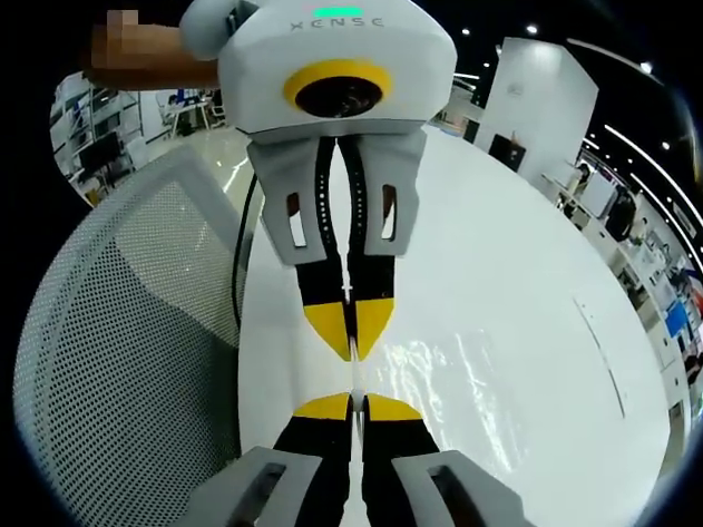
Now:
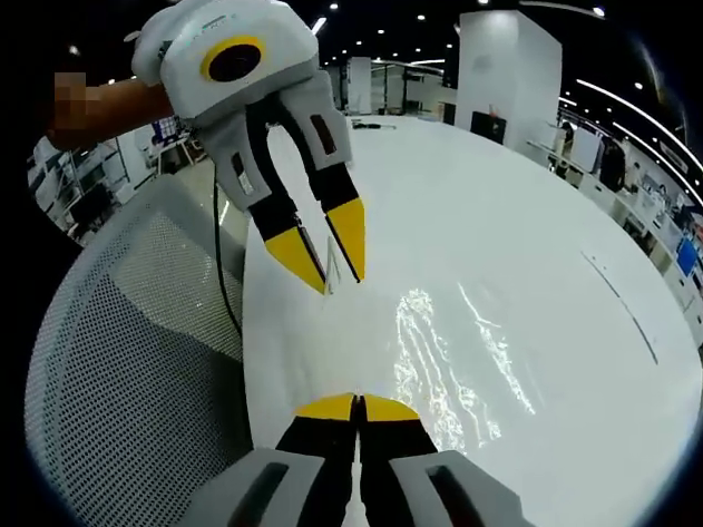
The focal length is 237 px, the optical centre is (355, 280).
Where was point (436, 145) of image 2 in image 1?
[454, 163]
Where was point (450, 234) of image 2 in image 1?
[454, 261]
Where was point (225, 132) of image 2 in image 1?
moved
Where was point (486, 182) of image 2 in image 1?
[496, 212]
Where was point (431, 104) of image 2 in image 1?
[455, 117]
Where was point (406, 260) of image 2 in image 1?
[409, 280]
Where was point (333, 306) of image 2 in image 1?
hidden
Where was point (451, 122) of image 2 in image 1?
[471, 140]
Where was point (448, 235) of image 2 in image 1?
[452, 262]
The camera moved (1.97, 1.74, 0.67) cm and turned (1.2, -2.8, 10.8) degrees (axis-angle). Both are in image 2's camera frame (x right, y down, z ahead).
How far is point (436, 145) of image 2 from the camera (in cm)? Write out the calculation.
In image 1: (454, 163)
Lens distortion: too large to triangulate
Depth by eye ~ 75.4 cm
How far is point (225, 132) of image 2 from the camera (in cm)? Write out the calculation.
In image 1: it moved, so can't triangulate
Depth by eye ~ 10.0 cm
